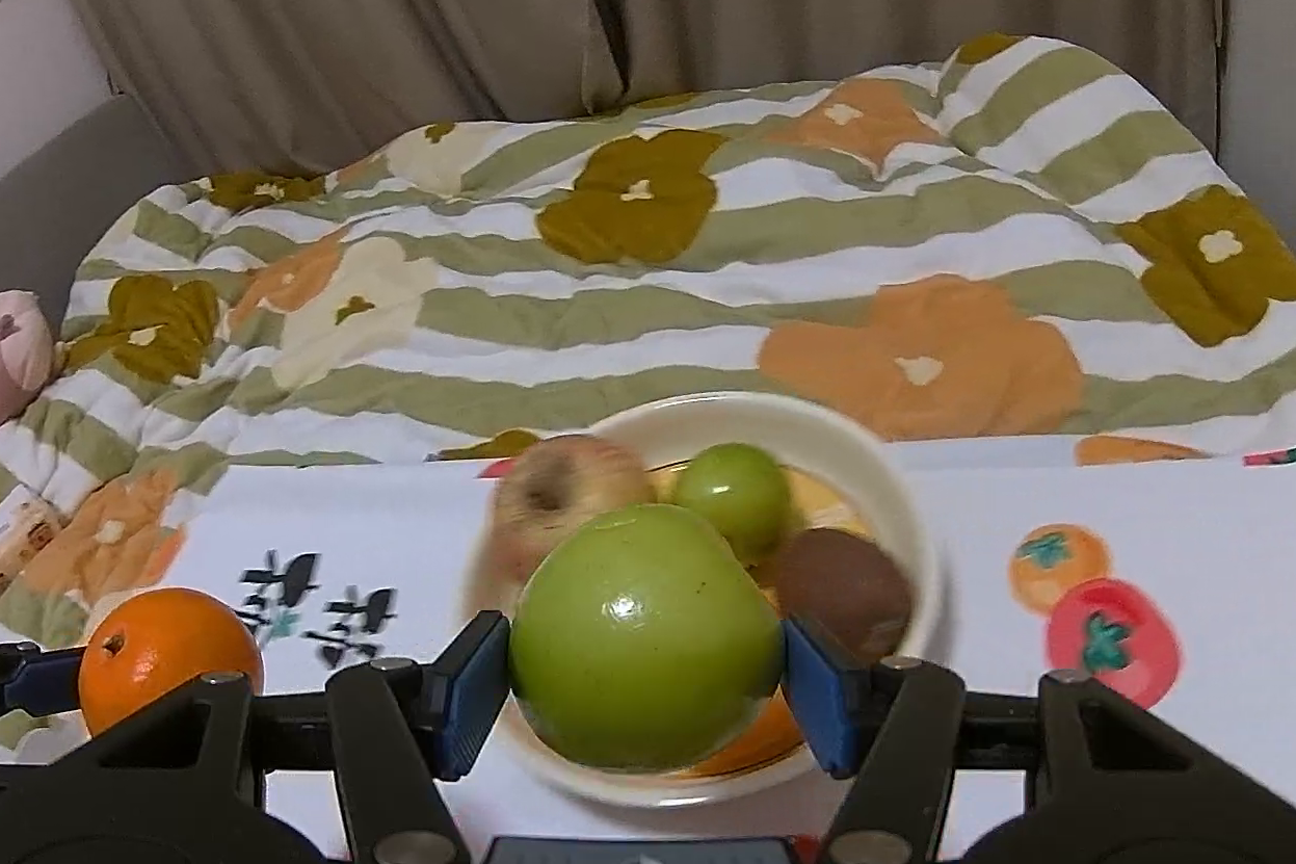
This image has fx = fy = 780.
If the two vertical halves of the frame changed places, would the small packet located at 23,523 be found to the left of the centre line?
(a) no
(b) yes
a

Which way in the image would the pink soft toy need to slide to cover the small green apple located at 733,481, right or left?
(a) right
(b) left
a

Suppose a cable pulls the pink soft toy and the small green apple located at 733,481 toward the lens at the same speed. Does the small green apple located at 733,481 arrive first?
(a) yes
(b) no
a

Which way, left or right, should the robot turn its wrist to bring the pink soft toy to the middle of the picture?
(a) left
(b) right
a

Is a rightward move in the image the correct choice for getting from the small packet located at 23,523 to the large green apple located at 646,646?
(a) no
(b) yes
b

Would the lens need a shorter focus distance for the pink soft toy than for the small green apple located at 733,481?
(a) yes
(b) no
b

